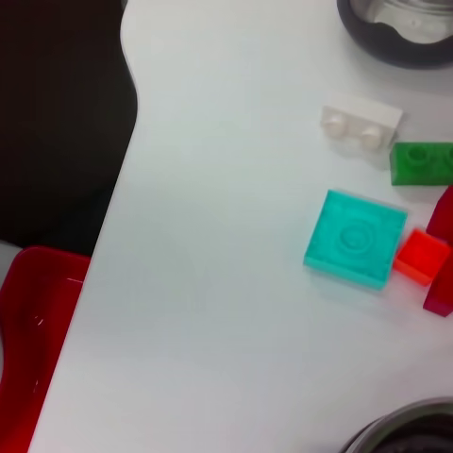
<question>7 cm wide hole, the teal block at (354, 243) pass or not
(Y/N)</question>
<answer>Y</answer>
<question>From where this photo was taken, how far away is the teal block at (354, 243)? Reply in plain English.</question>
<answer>That's 22.2 cm.</answer>
